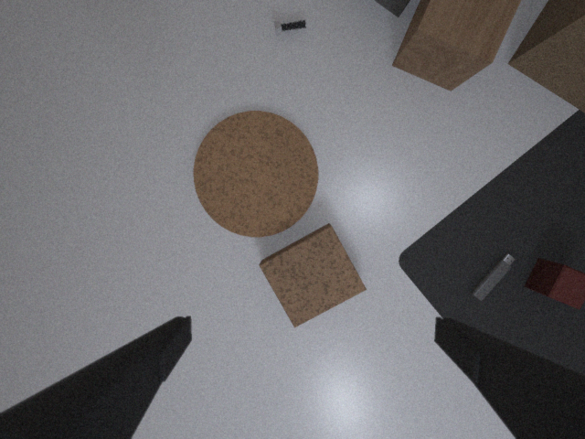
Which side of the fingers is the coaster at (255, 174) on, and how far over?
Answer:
left 3.8cm
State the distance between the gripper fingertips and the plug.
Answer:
18.6cm
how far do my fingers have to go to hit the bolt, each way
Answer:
left 1.2cm, up 18.1cm, forward 11.5cm
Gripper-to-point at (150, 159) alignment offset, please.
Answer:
left 12.4cm, up 8.3cm
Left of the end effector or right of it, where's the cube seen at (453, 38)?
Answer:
right
